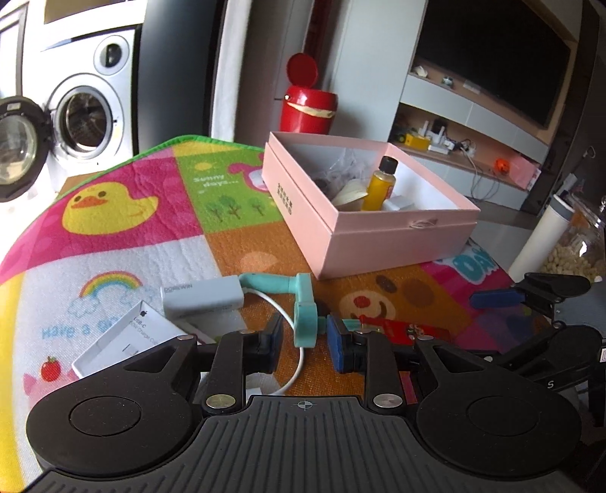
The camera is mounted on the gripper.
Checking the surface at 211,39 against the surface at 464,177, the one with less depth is the surface at 211,39.
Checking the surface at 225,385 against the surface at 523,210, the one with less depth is the surface at 225,385.
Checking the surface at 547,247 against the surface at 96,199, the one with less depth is the surface at 96,199.
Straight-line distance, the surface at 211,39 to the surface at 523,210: 117 inches.
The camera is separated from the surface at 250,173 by 15 inches.
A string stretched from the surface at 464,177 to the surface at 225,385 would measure 91 inches.
